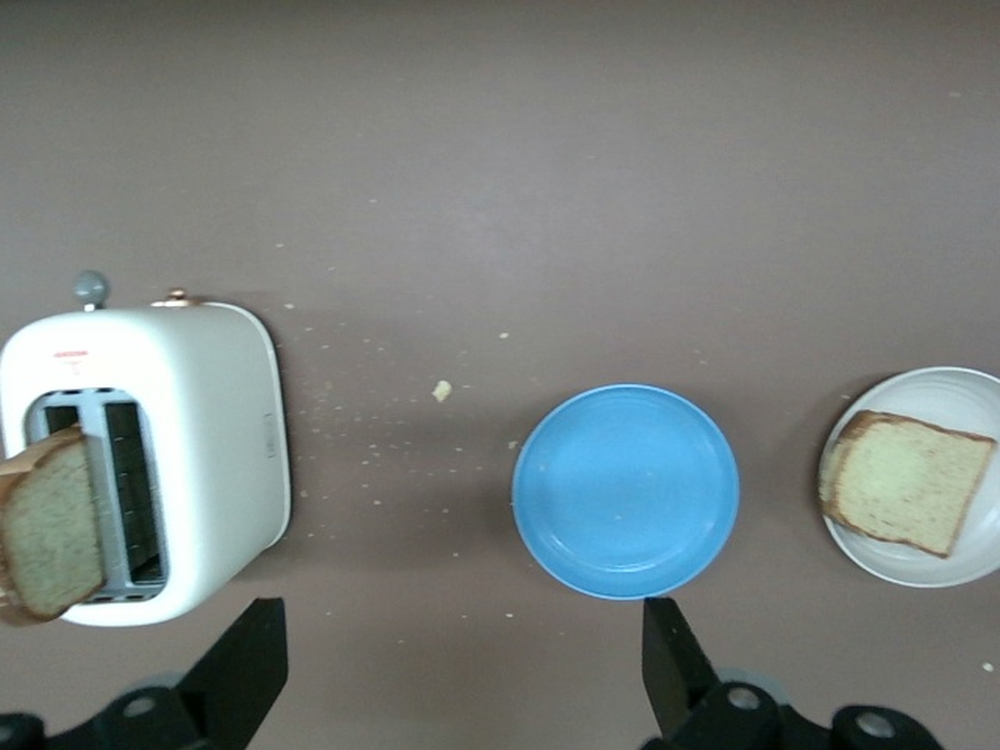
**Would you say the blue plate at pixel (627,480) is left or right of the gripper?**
right

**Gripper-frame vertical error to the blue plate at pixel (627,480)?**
down 6.2cm

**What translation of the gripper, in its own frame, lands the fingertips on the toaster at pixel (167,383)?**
left 21.4cm, then up 4.0cm, then forward 24.0cm

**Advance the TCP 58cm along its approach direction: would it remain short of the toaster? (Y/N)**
N

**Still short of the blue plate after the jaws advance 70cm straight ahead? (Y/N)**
N

